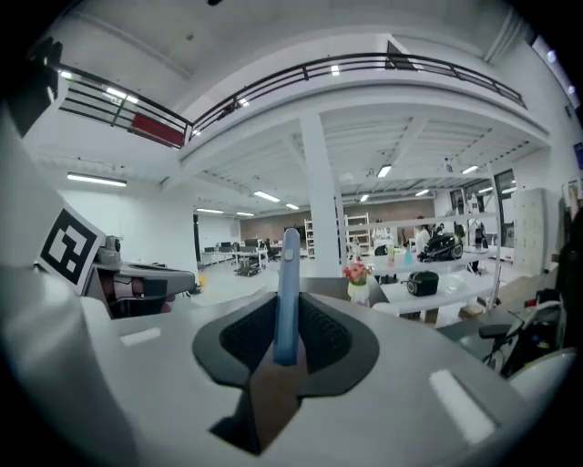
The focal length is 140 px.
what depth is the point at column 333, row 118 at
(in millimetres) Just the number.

1183

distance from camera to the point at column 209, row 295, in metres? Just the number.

2.816

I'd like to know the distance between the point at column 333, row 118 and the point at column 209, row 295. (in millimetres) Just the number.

4010

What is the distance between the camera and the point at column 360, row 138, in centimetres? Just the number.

184.0

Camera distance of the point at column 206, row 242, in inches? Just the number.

180.3

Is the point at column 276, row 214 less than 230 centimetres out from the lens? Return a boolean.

False

